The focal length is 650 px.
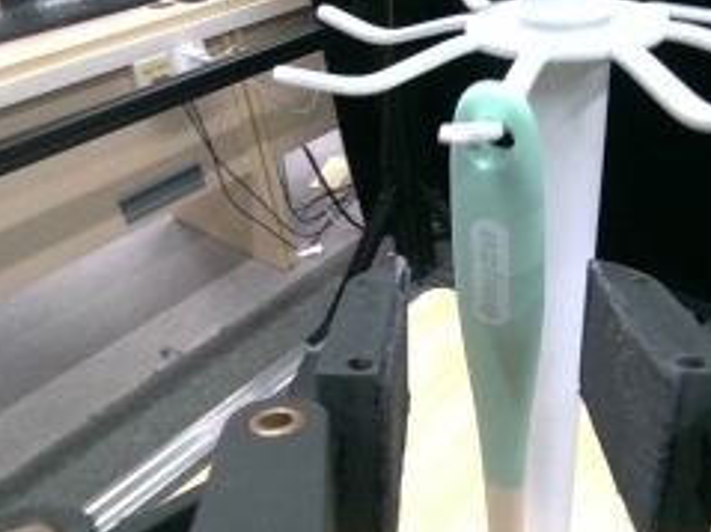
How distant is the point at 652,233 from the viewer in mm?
1412

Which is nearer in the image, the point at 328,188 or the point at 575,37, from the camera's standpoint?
the point at 575,37

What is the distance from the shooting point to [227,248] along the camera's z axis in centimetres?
207.2

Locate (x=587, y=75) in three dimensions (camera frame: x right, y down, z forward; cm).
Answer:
(4.7, -3.8, 12.5)

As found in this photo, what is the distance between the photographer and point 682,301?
56.96 inches

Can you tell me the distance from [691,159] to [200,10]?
3.661 feet

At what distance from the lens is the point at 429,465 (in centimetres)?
54.8

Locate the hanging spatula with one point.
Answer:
(501, 313)

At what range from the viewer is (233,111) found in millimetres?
1634

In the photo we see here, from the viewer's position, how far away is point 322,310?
1.739 m

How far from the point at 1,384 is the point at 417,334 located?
4.468ft

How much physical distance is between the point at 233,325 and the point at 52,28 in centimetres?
79.5

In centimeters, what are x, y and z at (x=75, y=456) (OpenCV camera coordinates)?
(-59.2, 40.9, 144.0)

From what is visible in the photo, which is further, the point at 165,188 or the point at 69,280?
the point at 69,280

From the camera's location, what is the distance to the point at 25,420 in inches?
60.94

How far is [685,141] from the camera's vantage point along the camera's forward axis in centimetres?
124.2

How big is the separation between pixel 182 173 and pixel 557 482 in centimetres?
149.5

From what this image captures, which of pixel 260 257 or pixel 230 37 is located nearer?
pixel 230 37

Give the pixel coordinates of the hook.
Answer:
(471, 132)
